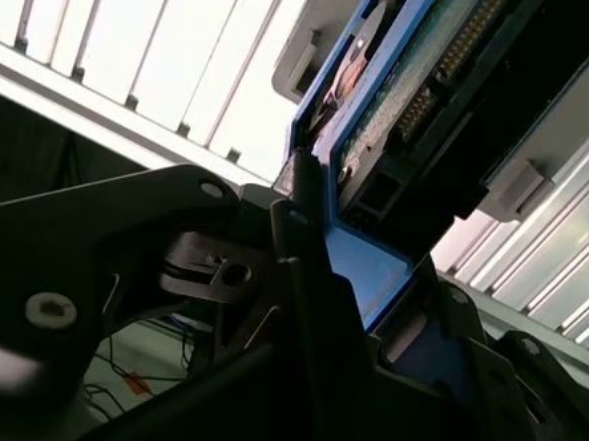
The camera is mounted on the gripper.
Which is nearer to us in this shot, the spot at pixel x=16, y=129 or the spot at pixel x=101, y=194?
The spot at pixel x=101, y=194

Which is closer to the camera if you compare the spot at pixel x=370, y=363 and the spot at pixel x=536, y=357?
The spot at pixel x=370, y=363

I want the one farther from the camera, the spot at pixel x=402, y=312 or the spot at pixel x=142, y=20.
The spot at pixel x=142, y=20

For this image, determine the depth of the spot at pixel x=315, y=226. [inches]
About 4.5 inches

